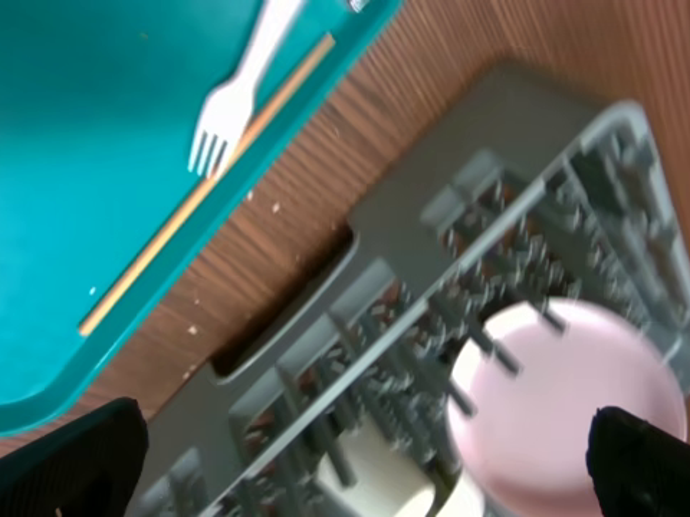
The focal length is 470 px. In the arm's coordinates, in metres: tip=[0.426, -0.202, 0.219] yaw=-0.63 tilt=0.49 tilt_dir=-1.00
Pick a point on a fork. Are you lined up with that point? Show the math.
Fork: at (227, 108)
Going straight down, the gripper lands at: (190, 108)
Gap right in the image: about 0.019 m
Gap up in the image: about 0.001 m
Image right, in the arm's axes = (cos(yaw), sin(yaw)) = (cos(-0.63), sin(-0.63)) = (0.808, -0.589)
Image up, in the arm's axes = (-sin(yaw), cos(yaw)) = (0.589, 0.808)
Move = gap right * image right + gap up * image up = 0.019 * (0.808, -0.589) + 0.001 * (0.589, 0.808) = (0.016, -0.010) m
Goal = tip + move = (0.426, -0.202) + (0.016, -0.010) = (0.442, -0.212) m
Length of the move = sqrt(0.016^2 + (-0.010)^2) = 0.019 m
Lined up (within 0.02 m)? 0.019 < 0.02, so yes
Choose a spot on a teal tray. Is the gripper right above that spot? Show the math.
Teal tray: at (58, 86)
Going straight down, the gripper lands at: (190, 108)
Gap right in the image: about -0.059 m
Gap up in the image: about 0.019 m
Image right, in the arm's axes = (cos(yaw), sin(yaw)) = (cos(-0.63), sin(-0.63)) = (0.808, -0.589)
Image up, in the arm's axes = (-sin(yaw), cos(yaw)) = (0.589, 0.808)
Move = gap right * image right + gap up * image up = -0.059 * (0.808, -0.589) + 0.019 * (0.589, 0.808) = (-0.036, 0.050) m
Goal = tip + move = (0.426, -0.202) + (-0.036, 0.050) = (0.390, -0.152) m
Length of the move = sqrt((-0.036)^2 + 0.050^2) = 0.062 m
Lined up (within 0.02 m)? 0.062 >= 0.02, so no
